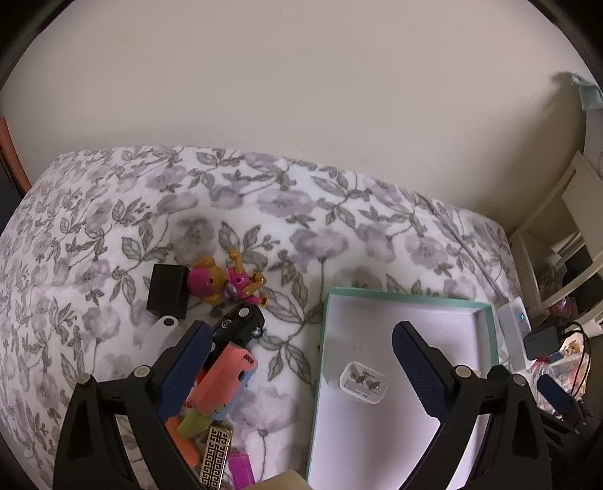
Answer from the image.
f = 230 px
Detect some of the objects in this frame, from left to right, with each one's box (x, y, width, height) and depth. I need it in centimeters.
white plastic object: [138, 315, 41, 51], 15.9 cm
black box: [147, 264, 42, 55], 20.3 cm
orange plastic object: [187, 342, 71, 74], 16.1 cm
pink toy figure: [224, 249, 43, 57], 22.1 cm
white plastic object: [339, 361, 49, 43], 16.5 cm

